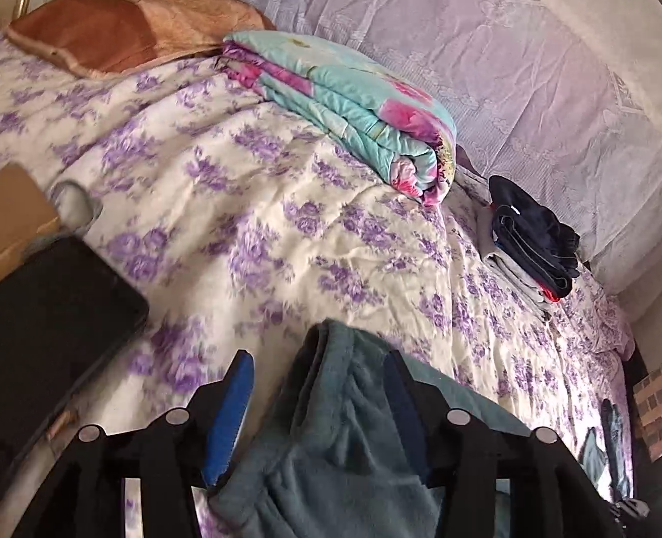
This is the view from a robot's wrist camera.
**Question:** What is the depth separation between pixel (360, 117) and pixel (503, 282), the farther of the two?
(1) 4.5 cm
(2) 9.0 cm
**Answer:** (2) 9.0 cm

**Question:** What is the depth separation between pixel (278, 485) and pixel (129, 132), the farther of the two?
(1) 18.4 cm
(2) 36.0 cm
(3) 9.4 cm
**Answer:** (3) 9.4 cm

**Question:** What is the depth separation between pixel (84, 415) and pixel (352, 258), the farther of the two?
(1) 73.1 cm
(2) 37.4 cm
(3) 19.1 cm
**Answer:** (3) 19.1 cm

